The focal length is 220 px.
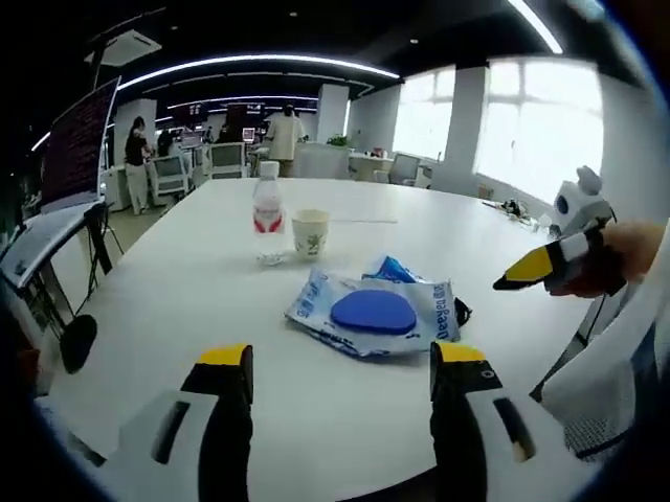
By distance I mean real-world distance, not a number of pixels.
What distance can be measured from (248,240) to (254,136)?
335.7 cm

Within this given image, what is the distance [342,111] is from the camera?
5.281 meters

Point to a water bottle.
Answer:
(269,218)

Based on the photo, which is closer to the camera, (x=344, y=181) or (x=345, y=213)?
(x=345, y=213)

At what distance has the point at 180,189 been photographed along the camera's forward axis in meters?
2.164

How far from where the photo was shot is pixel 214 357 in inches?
3.22

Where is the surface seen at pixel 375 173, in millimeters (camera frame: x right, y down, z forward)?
(508, -1142, 3178)

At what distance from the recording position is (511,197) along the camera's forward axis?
1.962 m

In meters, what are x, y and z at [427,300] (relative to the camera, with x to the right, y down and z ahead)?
(0.115, 0.070, 0.273)

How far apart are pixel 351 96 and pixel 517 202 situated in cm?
611.3

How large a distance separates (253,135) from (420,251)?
3491 mm

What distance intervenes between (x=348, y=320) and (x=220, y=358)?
0.200 metres

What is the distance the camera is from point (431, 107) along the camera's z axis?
3098mm

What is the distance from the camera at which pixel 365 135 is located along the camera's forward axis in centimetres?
556.7

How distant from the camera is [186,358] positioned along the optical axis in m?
0.186

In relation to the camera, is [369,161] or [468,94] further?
[369,161]

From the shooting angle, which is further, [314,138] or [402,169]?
[314,138]

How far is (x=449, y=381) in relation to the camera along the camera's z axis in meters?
0.062
